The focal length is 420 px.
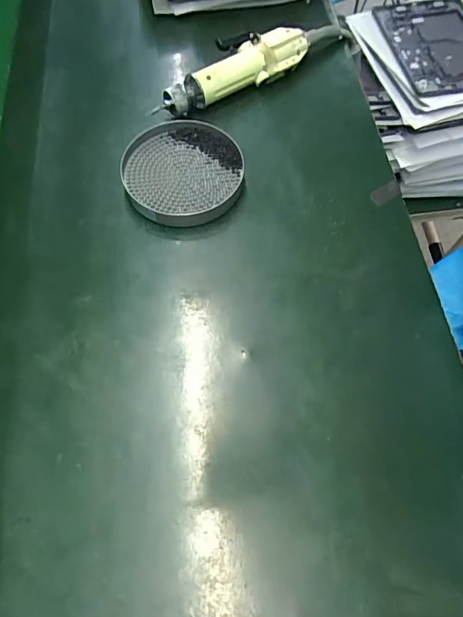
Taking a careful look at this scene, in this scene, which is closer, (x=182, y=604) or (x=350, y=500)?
(x=182, y=604)

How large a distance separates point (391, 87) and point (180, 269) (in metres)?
0.52

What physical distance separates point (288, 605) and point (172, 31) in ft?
1.94

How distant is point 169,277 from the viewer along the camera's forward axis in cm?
36.4

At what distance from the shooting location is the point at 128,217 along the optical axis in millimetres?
387

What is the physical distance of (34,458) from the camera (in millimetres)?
300

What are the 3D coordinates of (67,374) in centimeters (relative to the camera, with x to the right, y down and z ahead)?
(-12.6, 5.1, 32.5)

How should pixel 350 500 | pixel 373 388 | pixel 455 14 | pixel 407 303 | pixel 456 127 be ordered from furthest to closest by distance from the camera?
pixel 455 14, pixel 456 127, pixel 407 303, pixel 373 388, pixel 350 500

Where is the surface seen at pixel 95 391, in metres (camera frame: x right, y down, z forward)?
(-0.103, 0.063, 0.322)

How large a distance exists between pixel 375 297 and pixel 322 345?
6.7 centimetres

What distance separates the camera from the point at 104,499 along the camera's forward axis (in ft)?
0.96

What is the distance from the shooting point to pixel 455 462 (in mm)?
305

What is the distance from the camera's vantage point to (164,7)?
0.49 metres

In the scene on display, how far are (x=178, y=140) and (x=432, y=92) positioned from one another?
0.47 meters

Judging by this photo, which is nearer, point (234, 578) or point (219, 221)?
point (234, 578)

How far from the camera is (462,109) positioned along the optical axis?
65.1 cm

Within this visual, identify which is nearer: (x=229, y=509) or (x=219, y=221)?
(x=229, y=509)

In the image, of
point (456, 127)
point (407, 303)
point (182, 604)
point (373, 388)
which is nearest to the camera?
point (182, 604)

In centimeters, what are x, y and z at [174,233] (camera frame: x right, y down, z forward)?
(-5.2, -6.8, 38.2)

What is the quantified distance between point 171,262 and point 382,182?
0.22m

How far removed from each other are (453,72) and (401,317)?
56.1 centimetres

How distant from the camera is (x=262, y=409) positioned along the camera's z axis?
32.1 cm

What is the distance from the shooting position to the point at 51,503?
0.29m
